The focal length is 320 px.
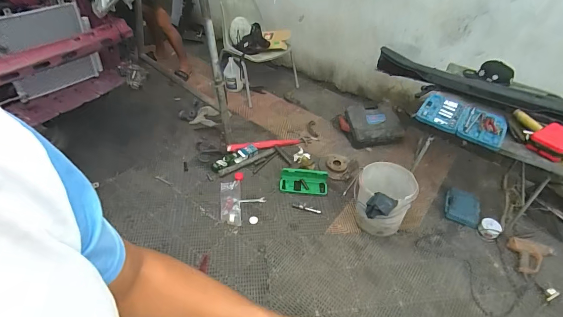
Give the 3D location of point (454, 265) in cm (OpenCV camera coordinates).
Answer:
(88.0, 54.5, 161.9)

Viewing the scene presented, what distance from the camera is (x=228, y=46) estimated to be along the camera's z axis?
8.409 ft

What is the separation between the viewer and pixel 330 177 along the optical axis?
6.854 ft

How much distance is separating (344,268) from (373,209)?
1.077ft

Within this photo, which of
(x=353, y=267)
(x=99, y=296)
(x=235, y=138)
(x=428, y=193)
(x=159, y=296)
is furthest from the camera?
(x=235, y=138)

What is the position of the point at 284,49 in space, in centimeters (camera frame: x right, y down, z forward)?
(2.8, -85.1, 250.6)

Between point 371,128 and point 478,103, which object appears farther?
point 371,128

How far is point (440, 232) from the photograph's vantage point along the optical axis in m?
1.810

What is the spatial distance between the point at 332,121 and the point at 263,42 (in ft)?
2.636

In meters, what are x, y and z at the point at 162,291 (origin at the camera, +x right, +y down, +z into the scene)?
(-0.150, 0.168, 0.413)

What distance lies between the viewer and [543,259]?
171.3 centimetres

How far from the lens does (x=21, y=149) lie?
217 mm

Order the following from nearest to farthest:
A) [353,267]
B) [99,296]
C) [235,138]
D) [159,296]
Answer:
[99,296], [159,296], [353,267], [235,138]

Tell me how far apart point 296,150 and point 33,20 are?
159.7 cm

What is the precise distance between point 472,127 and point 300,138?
112.6cm

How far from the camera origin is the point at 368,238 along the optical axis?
1.763 m

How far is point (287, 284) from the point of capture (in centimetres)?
157.3

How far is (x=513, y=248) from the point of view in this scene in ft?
5.647

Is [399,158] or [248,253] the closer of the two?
[248,253]

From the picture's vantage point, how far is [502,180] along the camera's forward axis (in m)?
2.101

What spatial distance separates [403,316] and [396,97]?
1.733 meters

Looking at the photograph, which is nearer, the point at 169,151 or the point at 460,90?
the point at 460,90

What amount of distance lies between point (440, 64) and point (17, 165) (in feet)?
8.410
